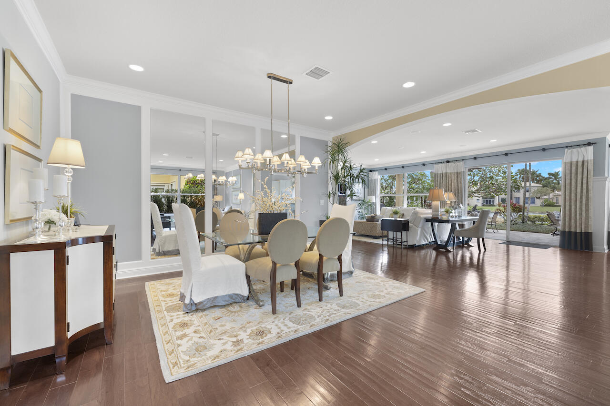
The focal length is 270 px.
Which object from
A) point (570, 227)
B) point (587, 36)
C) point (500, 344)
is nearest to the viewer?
point (500, 344)

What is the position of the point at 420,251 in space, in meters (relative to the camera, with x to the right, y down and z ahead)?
(2.68, 1.12, 6.25)

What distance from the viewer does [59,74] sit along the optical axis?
346cm

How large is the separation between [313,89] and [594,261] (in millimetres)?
6327

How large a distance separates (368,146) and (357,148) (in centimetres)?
31

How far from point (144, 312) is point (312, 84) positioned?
3504 millimetres

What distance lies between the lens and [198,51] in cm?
302

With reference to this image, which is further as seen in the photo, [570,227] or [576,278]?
[570,227]

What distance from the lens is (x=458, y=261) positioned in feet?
17.0

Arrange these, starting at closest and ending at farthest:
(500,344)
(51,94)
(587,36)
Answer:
(500,344) < (587,36) < (51,94)

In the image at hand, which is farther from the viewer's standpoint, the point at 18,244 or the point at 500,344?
the point at 500,344

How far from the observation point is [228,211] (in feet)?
14.8

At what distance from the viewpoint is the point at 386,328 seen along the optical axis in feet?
7.90

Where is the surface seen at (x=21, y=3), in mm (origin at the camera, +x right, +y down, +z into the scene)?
(-2278, -1609, 2158)

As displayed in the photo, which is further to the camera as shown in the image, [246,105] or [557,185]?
[557,185]

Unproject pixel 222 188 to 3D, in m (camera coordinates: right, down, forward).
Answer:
(-1.48, -0.26, 4.80)

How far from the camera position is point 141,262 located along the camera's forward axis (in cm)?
418

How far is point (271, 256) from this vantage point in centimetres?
264

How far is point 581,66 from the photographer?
2.95 meters

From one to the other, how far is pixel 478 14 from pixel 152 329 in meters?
4.03

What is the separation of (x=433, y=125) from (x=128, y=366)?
5.93m

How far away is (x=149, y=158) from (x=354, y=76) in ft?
10.9

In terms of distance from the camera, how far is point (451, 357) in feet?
6.39
